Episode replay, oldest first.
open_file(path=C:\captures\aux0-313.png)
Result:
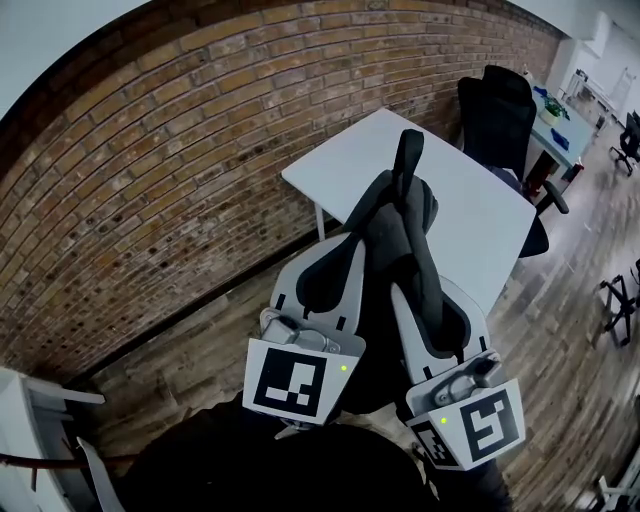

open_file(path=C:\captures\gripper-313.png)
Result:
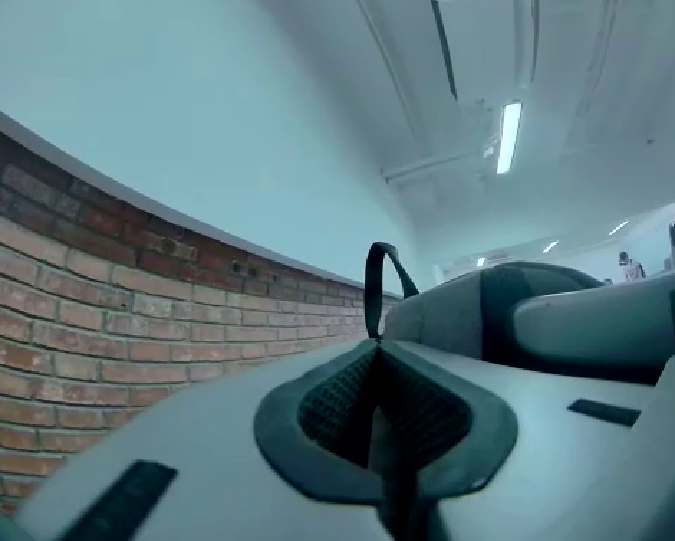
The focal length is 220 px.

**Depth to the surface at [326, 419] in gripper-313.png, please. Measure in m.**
0.078 m.

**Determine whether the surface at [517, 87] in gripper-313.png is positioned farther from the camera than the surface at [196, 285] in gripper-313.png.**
Yes.

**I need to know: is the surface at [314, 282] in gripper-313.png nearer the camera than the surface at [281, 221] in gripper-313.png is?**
No.

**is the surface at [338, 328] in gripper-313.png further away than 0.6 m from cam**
Yes.

